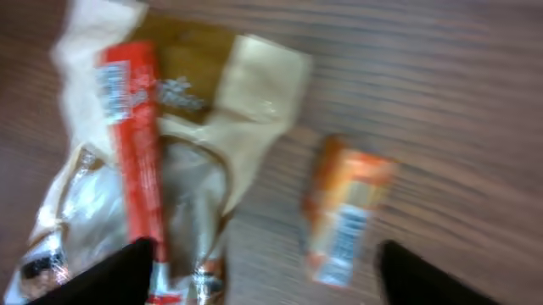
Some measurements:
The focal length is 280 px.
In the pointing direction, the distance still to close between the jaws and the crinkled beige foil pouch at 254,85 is 9.5 cm.
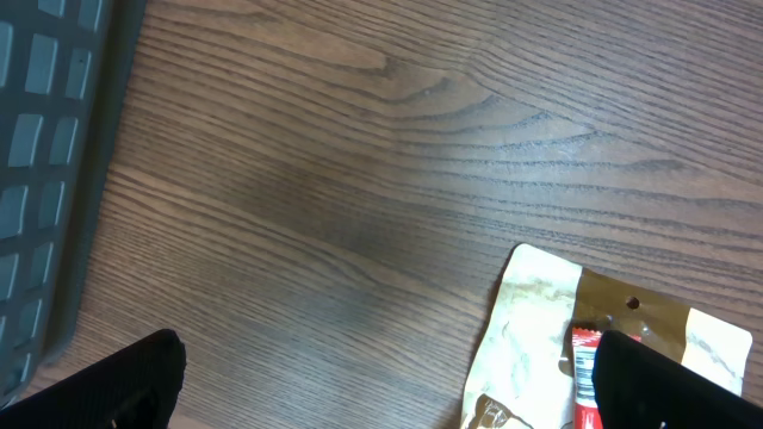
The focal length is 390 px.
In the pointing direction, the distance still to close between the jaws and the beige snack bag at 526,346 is 11.4 cm.
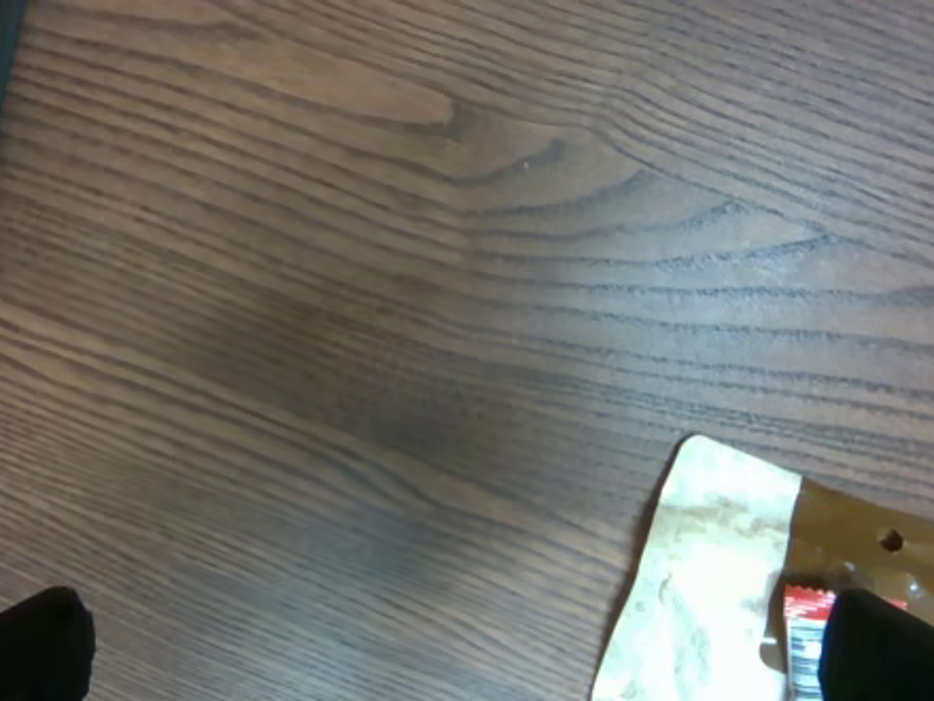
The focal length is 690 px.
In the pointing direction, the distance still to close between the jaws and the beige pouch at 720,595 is 11.7 cm.
